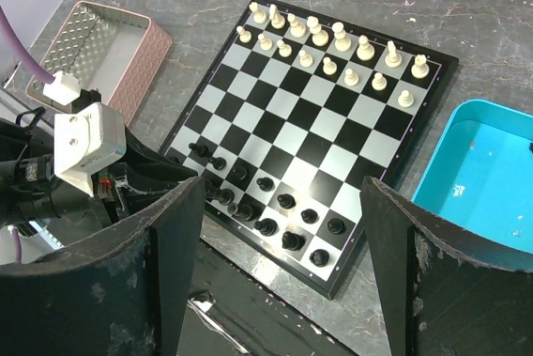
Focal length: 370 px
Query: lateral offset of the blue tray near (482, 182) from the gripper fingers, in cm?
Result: right 19.6 centimetres
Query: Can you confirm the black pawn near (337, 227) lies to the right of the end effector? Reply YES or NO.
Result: YES
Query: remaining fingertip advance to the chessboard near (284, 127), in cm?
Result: 20.3 centimetres
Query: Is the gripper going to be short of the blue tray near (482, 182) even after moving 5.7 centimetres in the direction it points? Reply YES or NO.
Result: YES
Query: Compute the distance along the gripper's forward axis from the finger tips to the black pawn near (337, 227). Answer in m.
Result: 0.087 metres
